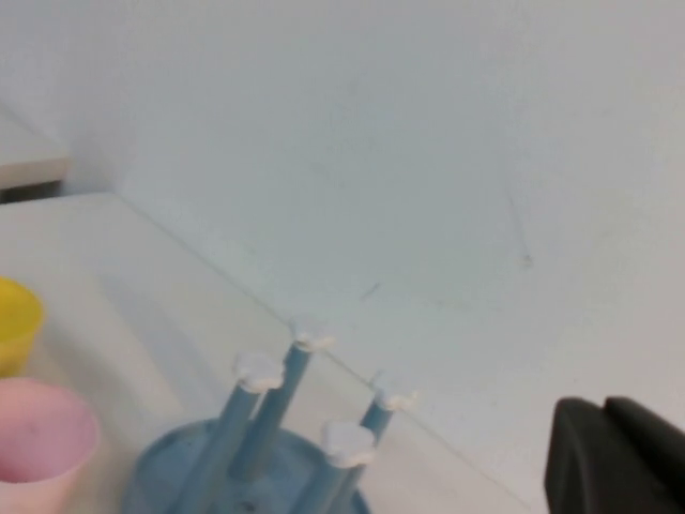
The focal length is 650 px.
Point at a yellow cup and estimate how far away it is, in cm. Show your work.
Location: (23, 315)
Edges: (21, 286), (21, 369)
Size in the image = 369 − 286 = 83 px
True size ≈ 5.8 cm
Depth = focal length × true size ÷ size in the image = 650 × 5.8 ÷ 83 = 45.4 cm
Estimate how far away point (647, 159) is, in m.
0.49
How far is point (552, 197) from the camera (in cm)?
53.0
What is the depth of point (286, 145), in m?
0.66
